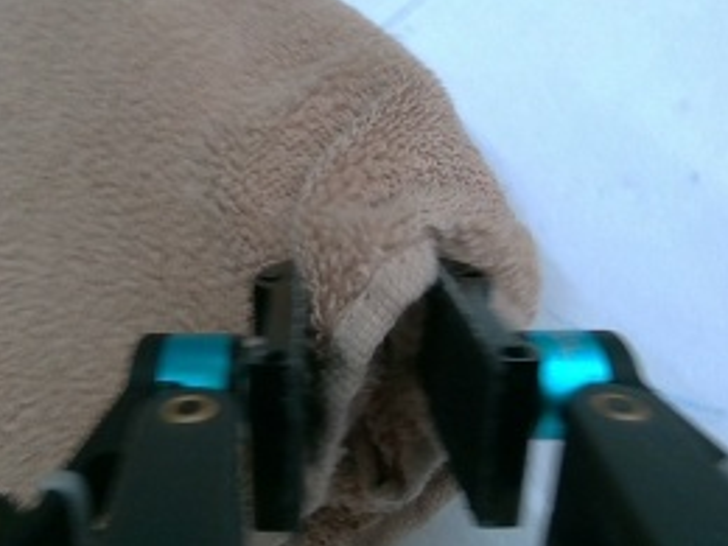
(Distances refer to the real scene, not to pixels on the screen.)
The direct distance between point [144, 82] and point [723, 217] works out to five inches.
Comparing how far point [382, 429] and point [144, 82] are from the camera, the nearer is point [382, 429].
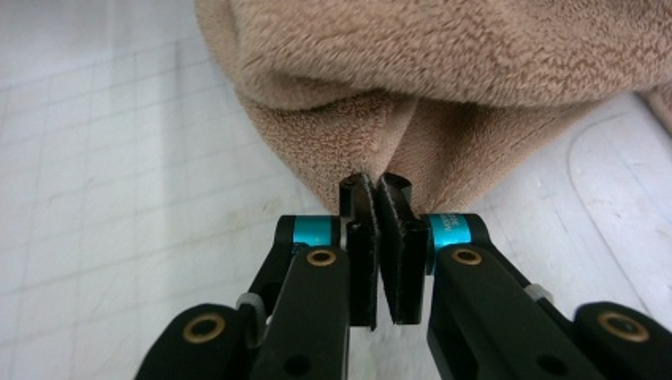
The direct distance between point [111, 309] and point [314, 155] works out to four inches.
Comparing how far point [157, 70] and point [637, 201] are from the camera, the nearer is point [637, 201].
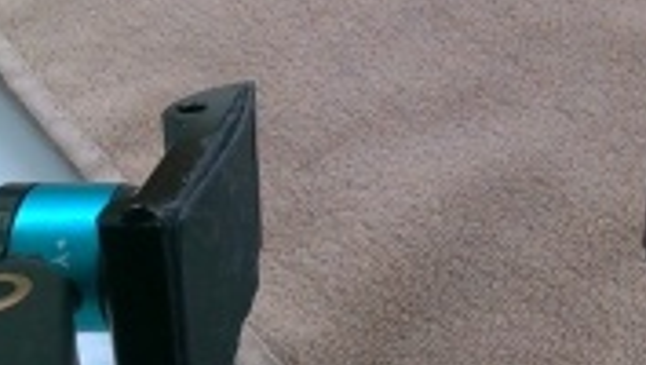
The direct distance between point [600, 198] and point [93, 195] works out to six inches.
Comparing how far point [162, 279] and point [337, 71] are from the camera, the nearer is point [162, 279].
